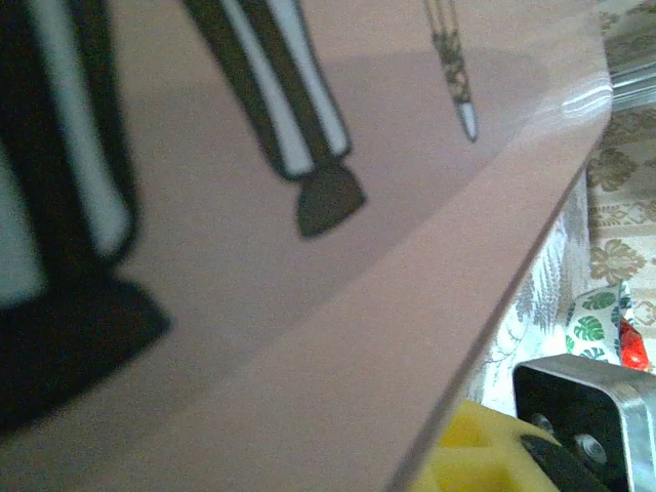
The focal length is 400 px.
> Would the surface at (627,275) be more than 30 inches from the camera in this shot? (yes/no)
no
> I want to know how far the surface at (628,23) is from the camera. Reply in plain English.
The camera sees the surface at (628,23) at a depth of 19.1 inches.
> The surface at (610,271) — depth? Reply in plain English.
Along the camera's viewing axis, the surface at (610,271) is 22.6 inches out.
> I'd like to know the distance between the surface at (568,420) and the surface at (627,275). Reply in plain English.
The straight-line distance between the surface at (568,420) and the surface at (627,275) is 21.8 inches.
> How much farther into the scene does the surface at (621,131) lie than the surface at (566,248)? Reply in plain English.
Behind the surface at (566,248), at a greater camera distance, sits the surface at (621,131), by 6.3 inches.
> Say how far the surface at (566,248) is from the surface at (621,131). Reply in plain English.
Between the surface at (566,248) and the surface at (621,131), the distance is 11.7 inches.
